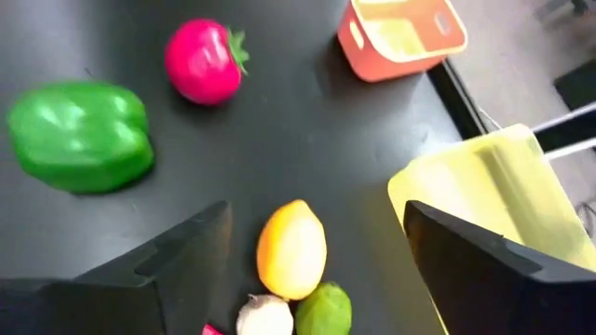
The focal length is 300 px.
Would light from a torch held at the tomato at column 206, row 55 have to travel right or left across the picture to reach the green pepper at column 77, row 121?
left
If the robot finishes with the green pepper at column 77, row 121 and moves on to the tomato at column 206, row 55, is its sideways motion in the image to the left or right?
right
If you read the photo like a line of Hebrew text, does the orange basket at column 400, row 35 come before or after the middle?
before
